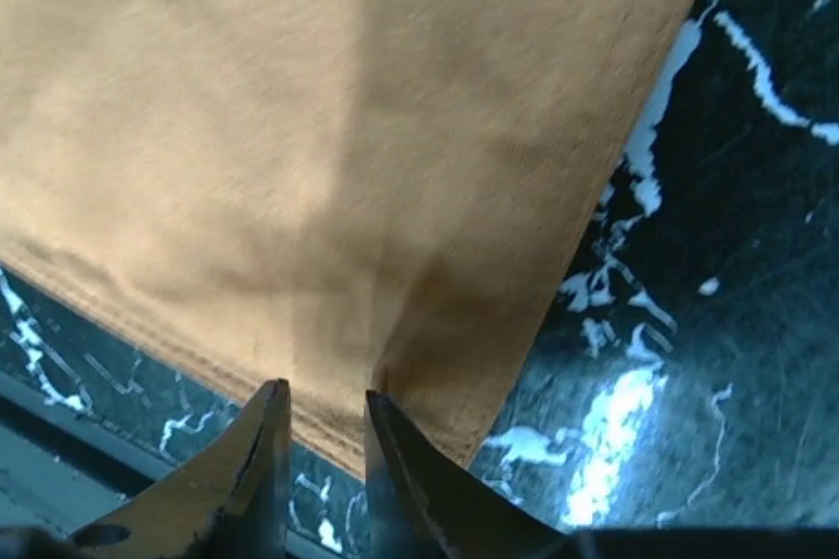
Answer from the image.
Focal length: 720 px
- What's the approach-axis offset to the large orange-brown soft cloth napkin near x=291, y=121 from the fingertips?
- 0.8 inches
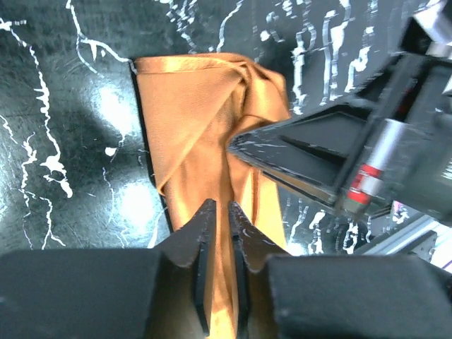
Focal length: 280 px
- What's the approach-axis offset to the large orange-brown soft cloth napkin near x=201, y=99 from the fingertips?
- 2.7 inches
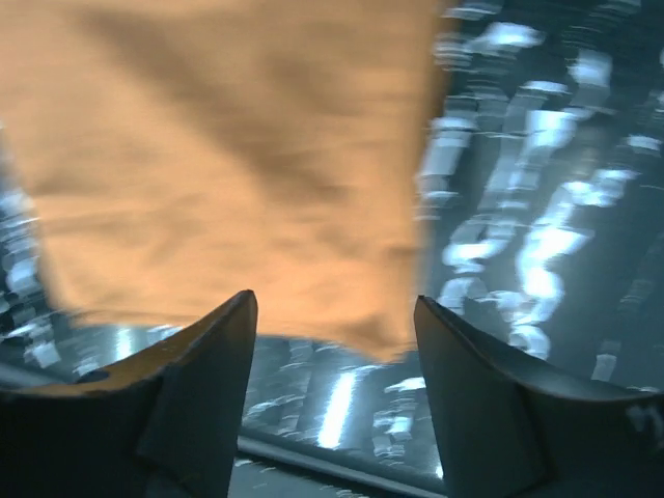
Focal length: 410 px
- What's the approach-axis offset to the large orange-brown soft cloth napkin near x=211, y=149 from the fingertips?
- 4.3 inches
